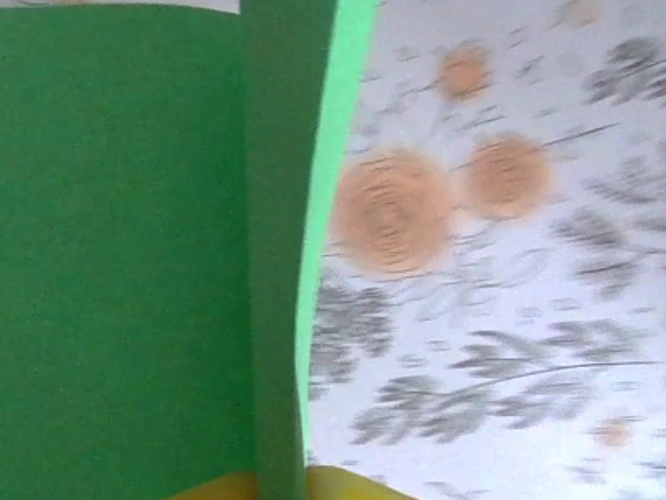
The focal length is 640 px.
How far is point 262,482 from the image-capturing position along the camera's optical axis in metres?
0.08

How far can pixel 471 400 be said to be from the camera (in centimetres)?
22.3

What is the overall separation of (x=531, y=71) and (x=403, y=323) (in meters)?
0.10

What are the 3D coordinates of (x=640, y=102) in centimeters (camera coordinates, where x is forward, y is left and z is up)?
(23.6, -10.8, 5.2)

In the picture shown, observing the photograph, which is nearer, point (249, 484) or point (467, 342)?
point (249, 484)

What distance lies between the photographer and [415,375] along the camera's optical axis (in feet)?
0.72

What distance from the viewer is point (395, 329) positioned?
0.22 m

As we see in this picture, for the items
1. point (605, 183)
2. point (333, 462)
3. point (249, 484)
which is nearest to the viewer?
point (249, 484)

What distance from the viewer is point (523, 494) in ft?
0.74

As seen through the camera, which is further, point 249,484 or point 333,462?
point 333,462

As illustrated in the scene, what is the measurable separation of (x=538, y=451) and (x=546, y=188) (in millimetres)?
91

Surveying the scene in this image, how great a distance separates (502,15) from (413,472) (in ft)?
0.52

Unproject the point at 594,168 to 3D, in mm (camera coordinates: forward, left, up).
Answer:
(233, -91, 28)

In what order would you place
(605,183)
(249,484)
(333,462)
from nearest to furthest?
(249,484) < (333,462) < (605,183)

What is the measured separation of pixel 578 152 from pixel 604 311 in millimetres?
57

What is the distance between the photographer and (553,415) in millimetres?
229

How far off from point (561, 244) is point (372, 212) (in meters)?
0.07

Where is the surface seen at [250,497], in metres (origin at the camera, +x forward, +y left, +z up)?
(0.079, 0.010, -0.031)

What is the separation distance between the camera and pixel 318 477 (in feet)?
0.28

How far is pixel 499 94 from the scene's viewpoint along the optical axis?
22.6cm

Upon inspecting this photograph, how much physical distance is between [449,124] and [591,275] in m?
0.07

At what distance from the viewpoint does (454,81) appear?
0.730ft
